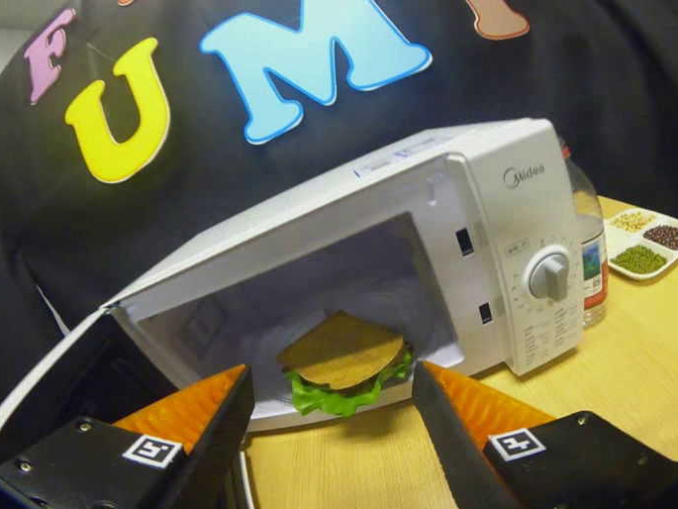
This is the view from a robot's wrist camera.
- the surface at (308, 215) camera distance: 0.18 metres
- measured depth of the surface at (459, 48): 0.42 metres
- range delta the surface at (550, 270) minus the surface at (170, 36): -0.26 metres
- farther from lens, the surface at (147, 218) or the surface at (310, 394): The surface at (147, 218)
